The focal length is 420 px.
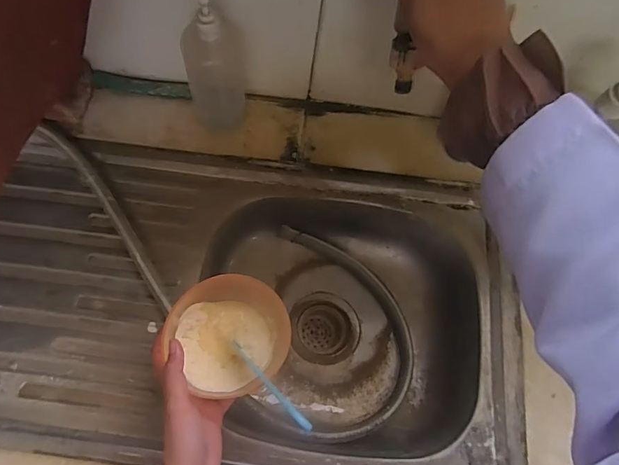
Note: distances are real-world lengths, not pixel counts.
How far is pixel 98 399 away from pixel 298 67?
0.484 meters

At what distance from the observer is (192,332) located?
431 mm

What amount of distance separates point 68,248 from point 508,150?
0.500m

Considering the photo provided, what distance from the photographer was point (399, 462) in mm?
463

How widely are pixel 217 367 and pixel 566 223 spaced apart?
325mm

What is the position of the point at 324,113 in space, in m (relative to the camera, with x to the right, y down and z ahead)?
(0.017, -0.170, 0.625)

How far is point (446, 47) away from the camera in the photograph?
33.9 cm

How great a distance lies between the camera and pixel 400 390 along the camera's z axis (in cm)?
58.5

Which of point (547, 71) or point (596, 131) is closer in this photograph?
point (596, 131)

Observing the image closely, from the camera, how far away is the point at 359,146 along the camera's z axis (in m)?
0.603

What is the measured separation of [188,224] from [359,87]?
0.969ft

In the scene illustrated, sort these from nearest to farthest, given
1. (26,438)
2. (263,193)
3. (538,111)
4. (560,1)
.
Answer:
1. (538,111)
2. (26,438)
3. (560,1)
4. (263,193)

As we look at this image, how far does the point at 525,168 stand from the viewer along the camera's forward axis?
0.298 meters

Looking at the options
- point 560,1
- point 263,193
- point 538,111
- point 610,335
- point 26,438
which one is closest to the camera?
point 610,335

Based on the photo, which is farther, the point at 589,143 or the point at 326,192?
the point at 326,192

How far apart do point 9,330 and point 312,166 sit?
438 mm

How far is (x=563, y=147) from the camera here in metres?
0.284

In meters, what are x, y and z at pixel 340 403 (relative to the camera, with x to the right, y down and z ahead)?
(0.043, 0.244, 0.582)

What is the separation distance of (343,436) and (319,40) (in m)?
0.484

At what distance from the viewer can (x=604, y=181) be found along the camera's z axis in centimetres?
26.7

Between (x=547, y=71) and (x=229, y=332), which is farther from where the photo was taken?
(x=229, y=332)

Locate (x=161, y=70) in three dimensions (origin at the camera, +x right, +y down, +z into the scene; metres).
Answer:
(-0.213, -0.229, 0.597)

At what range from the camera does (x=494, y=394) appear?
0.502 meters
